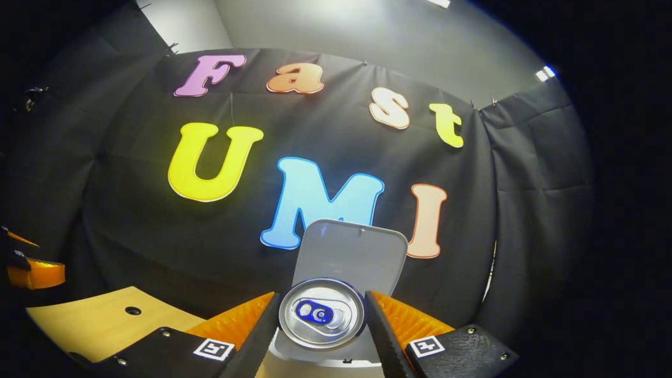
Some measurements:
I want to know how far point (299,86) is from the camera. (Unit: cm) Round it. 66 centimeters
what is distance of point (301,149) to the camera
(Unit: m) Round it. 0.60 meters
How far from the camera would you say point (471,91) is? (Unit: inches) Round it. 34 inches
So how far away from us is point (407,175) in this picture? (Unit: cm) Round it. 64 centimeters
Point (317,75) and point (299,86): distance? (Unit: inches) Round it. 4 inches
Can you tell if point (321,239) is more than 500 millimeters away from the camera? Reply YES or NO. NO
